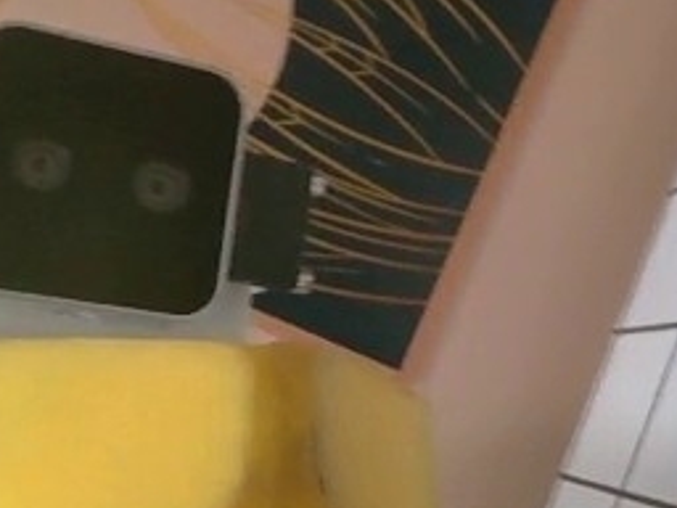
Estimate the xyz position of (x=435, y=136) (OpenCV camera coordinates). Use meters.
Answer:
(0.071, -0.084, 0.758)

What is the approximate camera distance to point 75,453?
0.285 ft

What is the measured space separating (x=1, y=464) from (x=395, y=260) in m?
0.657

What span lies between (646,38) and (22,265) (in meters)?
0.692

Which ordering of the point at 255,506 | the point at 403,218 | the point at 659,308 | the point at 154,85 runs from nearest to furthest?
the point at 255,506 < the point at 154,85 < the point at 659,308 < the point at 403,218

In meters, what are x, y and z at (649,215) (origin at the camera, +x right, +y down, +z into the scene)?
(0.213, -0.026, 0.700)

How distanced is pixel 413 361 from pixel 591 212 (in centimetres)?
17.0

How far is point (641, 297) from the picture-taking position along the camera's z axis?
0.650 metres

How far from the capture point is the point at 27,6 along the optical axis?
741 millimetres

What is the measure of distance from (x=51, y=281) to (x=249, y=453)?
9.7 centimetres

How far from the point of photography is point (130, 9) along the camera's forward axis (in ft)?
2.454

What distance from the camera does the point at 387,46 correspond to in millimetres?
762

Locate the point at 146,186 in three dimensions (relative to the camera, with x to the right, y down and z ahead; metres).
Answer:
(-0.030, -0.011, 0.174)

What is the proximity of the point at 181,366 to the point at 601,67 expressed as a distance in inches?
28.80

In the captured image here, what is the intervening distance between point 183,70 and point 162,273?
0.110 feet

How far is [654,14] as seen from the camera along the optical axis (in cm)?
78.1

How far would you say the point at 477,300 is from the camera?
0.742 metres

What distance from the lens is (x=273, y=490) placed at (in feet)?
0.256

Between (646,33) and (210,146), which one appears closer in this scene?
(210,146)

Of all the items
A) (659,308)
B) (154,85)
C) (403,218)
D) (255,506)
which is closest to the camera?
(255,506)

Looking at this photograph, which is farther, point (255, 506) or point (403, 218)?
point (403, 218)

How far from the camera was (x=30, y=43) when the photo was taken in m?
0.172
